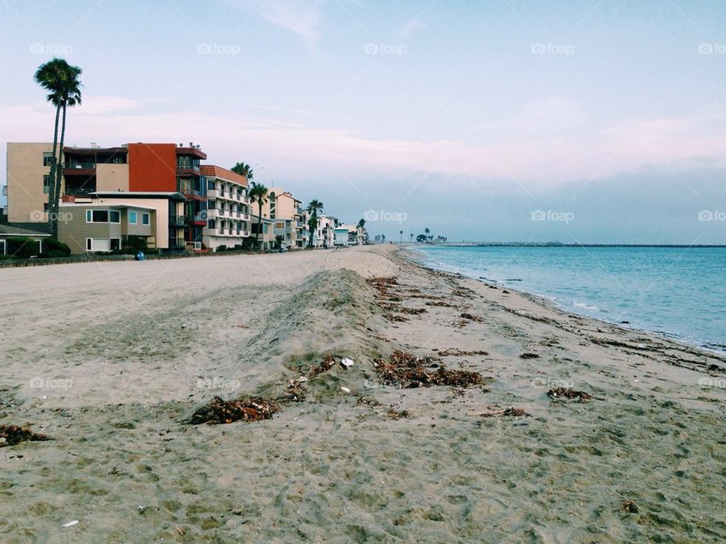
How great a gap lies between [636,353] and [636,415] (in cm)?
779

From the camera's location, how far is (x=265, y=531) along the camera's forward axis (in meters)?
4.70

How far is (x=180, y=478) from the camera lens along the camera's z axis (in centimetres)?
580

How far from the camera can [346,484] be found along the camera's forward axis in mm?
5653

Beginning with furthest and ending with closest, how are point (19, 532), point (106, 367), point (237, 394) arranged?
1. point (106, 367)
2. point (237, 394)
3. point (19, 532)

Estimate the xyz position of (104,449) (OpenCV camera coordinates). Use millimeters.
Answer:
(-3351, 2294, 6606)

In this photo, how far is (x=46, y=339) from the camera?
13.5 m

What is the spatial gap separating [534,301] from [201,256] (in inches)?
1905

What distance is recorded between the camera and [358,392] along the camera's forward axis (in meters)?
9.20

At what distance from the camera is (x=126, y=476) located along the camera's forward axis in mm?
5805

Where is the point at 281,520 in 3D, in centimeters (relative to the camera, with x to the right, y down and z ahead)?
(-78, 240, 491)

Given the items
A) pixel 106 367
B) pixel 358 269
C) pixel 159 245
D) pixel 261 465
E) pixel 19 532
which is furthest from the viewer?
pixel 159 245

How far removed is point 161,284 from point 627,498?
25.6 meters

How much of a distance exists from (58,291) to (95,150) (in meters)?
66.3

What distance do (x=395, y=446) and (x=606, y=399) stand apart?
4648 millimetres

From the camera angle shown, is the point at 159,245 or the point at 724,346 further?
the point at 159,245

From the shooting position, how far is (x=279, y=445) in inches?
267

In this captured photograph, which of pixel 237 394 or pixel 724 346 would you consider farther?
pixel 724 346

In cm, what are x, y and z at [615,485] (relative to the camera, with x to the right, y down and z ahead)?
(283, 240, 566)

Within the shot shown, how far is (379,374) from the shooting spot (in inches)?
397

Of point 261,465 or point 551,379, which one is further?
point 551,379

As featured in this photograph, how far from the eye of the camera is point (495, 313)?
839 inches

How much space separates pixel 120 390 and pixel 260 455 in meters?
4.44
